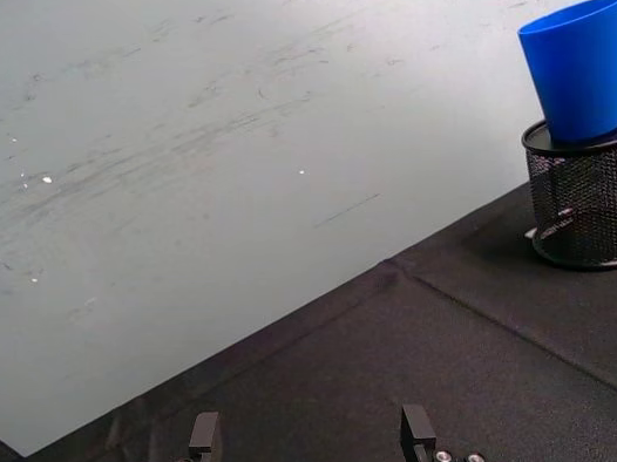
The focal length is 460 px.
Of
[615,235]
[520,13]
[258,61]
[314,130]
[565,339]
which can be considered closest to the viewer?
[565,339]

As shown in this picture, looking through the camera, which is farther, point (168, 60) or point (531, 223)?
point (168, 60)

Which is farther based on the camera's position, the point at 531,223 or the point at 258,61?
the point at 258,61

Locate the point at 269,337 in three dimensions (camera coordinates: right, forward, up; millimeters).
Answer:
(-36, 422, -98)

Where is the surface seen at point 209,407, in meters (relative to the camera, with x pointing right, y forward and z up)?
(-0.080, 0.365, -0.142)

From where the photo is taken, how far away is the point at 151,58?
1.926 ft

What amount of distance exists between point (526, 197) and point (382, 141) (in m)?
0.294

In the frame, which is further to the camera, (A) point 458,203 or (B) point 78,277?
(A) point 458,203

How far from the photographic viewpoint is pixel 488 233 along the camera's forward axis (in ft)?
1.452

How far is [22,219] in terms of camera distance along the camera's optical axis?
1.933ft

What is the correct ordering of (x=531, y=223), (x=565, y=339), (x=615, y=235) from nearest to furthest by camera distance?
(x=565, y=339)
(x=615, y=235)
(x=531, y=223)

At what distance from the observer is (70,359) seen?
2.177ft

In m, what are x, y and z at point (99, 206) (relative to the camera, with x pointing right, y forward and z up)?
(-0.284, 0.617, 0.032)

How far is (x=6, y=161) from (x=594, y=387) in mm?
643

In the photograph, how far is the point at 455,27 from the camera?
715 mm

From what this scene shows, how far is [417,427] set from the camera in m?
0.164

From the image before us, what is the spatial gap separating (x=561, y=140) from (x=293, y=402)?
273mm

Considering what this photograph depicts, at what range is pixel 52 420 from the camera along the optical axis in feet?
2.231

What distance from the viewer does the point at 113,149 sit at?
603 mm

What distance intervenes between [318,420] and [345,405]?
0.84 inches

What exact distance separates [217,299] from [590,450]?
559 mm

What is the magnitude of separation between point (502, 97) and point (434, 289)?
0.516 meters

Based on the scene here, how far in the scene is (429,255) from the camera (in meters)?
0.448
